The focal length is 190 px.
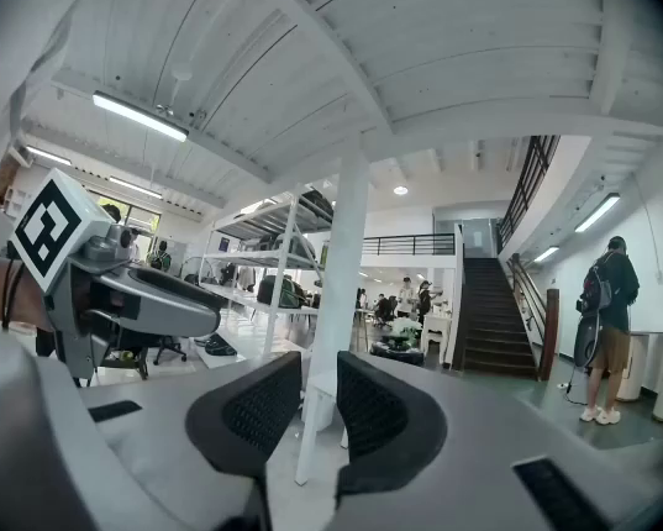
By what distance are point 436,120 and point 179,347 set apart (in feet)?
13.370

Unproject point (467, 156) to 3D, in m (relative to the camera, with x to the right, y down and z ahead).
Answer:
(4.876, -3.826, 5.290)

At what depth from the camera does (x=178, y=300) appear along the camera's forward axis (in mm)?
113

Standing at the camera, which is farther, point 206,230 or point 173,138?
point 206,230

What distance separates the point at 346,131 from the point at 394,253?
6248 millimetres

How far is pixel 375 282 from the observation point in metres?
7.688

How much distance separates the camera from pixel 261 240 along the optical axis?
75.87 inches

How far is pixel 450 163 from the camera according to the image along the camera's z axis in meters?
5.910

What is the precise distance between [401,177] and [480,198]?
10.470 ft

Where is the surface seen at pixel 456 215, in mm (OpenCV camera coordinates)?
(5120, -2011, 6795)

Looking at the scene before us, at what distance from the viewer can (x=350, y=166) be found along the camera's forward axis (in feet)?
5.757

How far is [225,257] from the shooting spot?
194.1 centimetres

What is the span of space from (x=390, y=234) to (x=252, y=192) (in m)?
6.131

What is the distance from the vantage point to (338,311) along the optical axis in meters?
1.512

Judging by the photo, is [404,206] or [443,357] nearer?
[443,357]

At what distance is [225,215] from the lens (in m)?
3.806

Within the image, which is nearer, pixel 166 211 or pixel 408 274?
pixel 166 211
